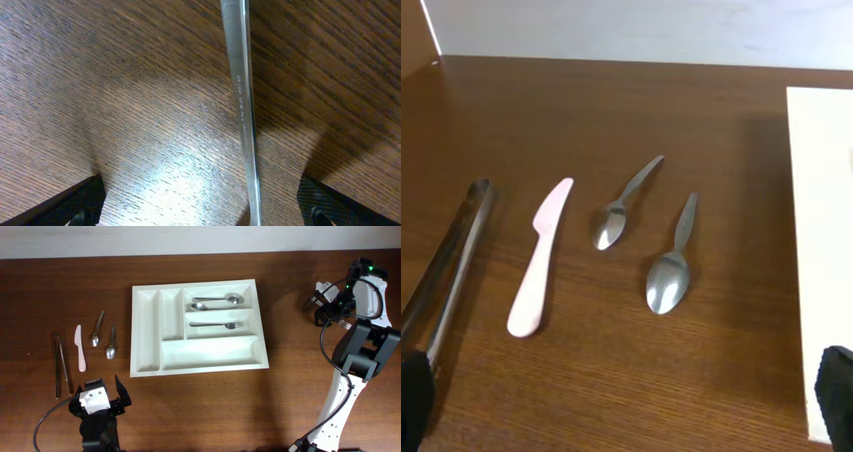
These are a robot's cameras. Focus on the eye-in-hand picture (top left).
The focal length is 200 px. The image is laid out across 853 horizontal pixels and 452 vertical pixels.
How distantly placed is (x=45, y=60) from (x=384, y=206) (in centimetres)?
16.4

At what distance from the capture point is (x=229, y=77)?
76 millimetres

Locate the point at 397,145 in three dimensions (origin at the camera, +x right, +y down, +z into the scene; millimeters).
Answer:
(85, 14, 86)

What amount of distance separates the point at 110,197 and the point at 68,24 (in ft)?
0.26

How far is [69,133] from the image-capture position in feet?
0.28

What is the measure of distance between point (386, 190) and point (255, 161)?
0.07m

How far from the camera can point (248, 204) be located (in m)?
0.10

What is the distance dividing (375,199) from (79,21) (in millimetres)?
150

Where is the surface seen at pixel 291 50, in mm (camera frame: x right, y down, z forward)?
(33, -22, 72)

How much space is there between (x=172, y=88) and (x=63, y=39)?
0.04 meters

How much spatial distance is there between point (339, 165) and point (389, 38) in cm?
5.4

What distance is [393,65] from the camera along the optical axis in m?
0.07

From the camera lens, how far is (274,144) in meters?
0.09

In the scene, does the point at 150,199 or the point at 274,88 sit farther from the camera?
the point at 150,199

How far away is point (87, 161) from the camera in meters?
0.09

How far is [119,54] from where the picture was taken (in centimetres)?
7.4

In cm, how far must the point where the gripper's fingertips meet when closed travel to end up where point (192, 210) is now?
1.7

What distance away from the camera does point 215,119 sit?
8.3 centimetres

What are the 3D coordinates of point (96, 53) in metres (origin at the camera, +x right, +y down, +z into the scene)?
(-0.037, -0.021, 0.074)

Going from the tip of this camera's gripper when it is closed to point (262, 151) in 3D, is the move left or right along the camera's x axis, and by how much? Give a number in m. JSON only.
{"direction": "right", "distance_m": 0.028}

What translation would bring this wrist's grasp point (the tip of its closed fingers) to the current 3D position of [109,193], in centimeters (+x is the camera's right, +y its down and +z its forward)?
(-4.3, 0.5, 0.4)

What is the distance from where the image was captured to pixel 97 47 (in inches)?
2.86

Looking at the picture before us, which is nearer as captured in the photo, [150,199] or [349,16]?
[349,16]

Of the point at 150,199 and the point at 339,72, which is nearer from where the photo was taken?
the point at 339,72
